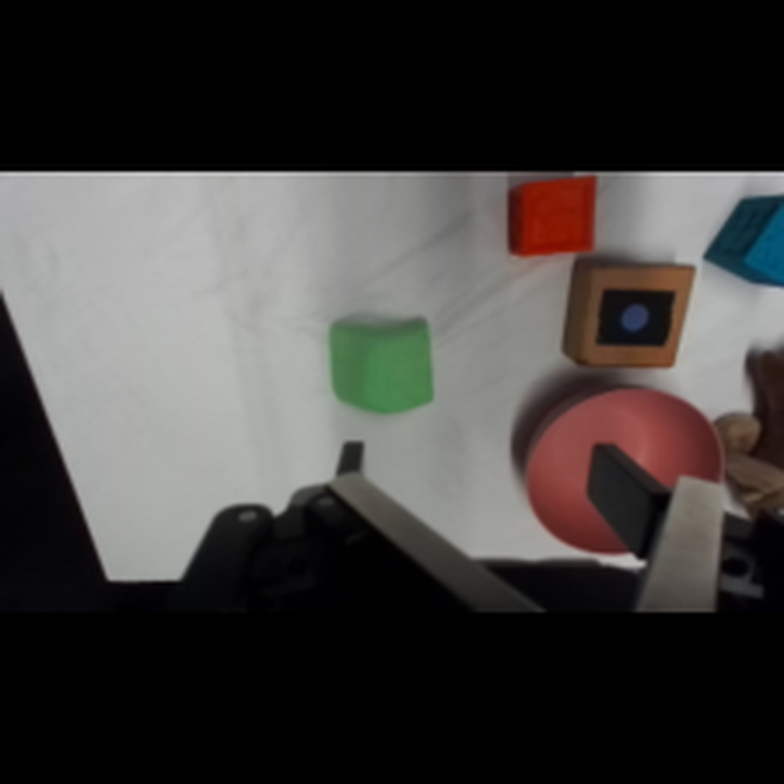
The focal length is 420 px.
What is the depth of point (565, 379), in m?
0.429
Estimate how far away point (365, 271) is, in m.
0.402
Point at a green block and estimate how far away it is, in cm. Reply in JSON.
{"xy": [379, 365], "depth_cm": 38.6}
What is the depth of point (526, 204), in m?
0.331
